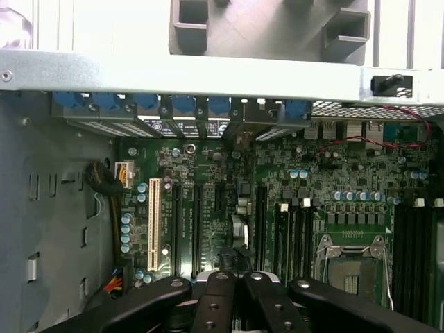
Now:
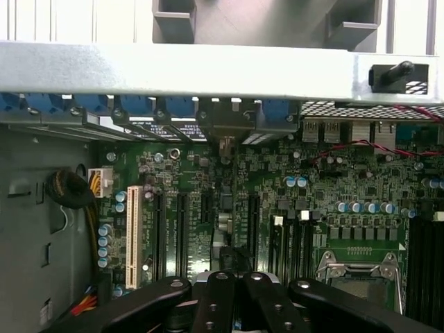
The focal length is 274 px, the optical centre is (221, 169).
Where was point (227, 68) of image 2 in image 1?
[268, 76]
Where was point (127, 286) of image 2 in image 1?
[149, 269]
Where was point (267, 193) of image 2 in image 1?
[272, 184]
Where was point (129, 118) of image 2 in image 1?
[173, 115]
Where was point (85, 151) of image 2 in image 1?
[109, 146]
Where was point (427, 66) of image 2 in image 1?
[411, 77]
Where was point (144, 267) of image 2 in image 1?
[164, 251]
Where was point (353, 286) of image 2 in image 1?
[347, 265]
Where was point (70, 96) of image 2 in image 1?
[123, 96]
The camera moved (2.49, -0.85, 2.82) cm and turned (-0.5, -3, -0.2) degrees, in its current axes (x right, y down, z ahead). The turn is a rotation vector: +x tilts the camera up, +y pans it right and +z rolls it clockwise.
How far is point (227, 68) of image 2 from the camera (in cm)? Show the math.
Same point in image 1: (268, 76)
Lens distortion: small
Without the rotation = (268, 76) rotated by (0.5, 3, 0.2) degrees = (283, 73)
Parallax in x = 283 - 227 = 56 px
Pixels from centre = 283 - 221 = 62 px
Depth = (focal length * move right - pixels from centre * move ahead) / parallax = (274 * 2.49 - 62 * 2.82) / 56 = (682.26 - 174.84) / 56 = 507.42 / 56 = 9.1 cm
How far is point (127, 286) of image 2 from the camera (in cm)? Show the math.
Same point in image 1: (149, 269)
Lens distortion: small
Without the rotation = (149, 269) rotated by (0.5, 3, 0.2) degrees = (164, 265)
Parallax in x = 164 - 127 = 37 px
Pixels from centre = 164 - 221 = -57 px
Depth = (focal length * move right - pixels from centre * move ahead) / parallax = (274 * 2.49 - (-57) * 2.82) / 37 = (682.26 - (-160.74)) / 37 = 843 / 37 = 22.8 cm
